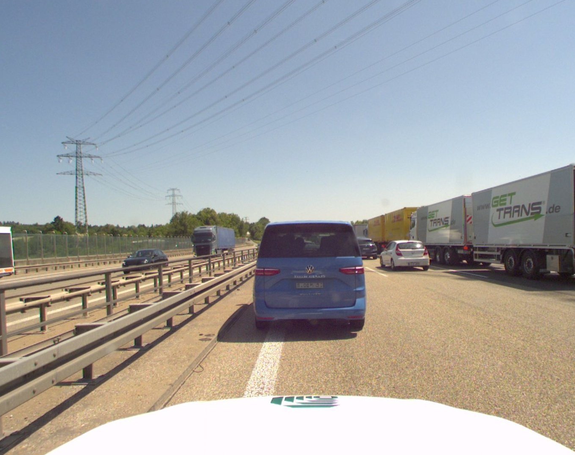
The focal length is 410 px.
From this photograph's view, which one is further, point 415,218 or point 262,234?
point 415,218

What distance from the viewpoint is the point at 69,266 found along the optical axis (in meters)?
42.1

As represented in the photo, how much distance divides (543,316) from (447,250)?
15.8 m

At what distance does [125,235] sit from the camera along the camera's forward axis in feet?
183

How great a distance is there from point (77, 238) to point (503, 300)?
143ft

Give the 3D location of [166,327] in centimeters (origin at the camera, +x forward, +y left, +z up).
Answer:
(691, 201, -166)

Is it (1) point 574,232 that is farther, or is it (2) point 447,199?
(2) point 447,199

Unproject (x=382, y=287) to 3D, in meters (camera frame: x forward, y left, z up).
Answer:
(12.75, -3.02, -1.88)

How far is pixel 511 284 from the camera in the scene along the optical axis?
1282 centimetres

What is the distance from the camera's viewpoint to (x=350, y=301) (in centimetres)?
638

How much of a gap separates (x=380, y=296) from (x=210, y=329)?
565 cm

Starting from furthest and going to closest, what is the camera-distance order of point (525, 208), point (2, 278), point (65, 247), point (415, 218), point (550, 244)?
point (65, 247), point (415, 218), point (2, 278), point (525, 208), point (550, 244)

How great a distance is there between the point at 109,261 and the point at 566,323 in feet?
158

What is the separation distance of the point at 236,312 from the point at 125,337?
4015mm

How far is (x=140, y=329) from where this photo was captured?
4.82 m

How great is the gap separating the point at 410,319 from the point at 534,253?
9.11 meters

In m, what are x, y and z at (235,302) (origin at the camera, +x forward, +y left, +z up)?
(9.93, 1.24, -1.79)

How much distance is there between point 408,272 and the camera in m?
18.6

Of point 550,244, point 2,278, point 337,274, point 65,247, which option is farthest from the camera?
point 65,247

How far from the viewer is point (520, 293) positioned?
10787 millimetres

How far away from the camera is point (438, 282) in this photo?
13987 mm

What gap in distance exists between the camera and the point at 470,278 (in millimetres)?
15204

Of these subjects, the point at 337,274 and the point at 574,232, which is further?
the point at 574,232
